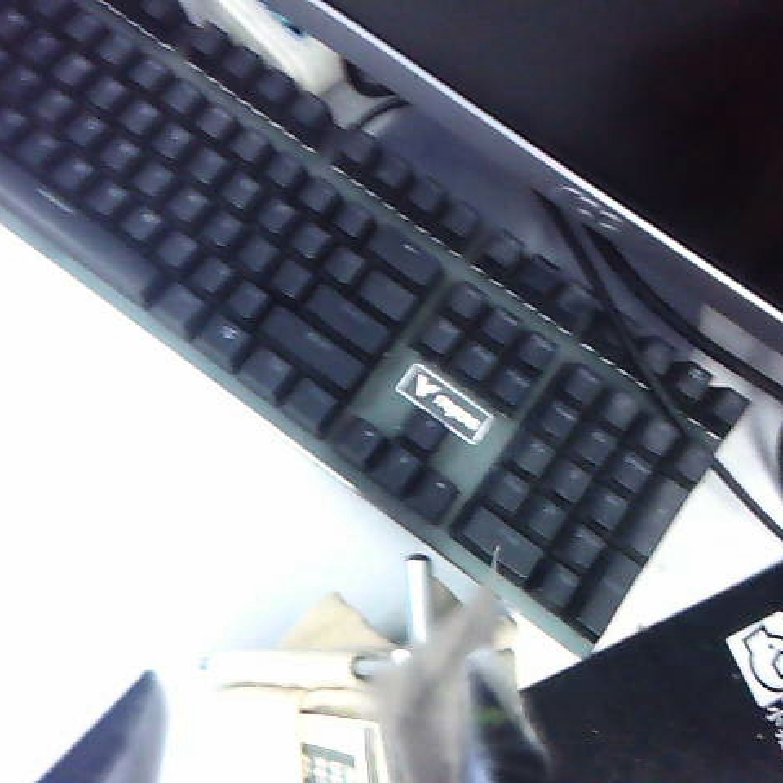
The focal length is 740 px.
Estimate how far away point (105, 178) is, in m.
0.334
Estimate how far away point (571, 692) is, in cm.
34.1
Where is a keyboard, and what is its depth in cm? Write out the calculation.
Location: (429, 354)
Opposite edges: (199, 367), (369, 136)
Size in the image = √((369 - 199)² + (367 - 136)²) = 287 px
True size ≈ 13.2 cm
Depth = focal length · true size / size in the image = 740 · 13.2 / 287 = 34.0 cm
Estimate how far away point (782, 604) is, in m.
0.365
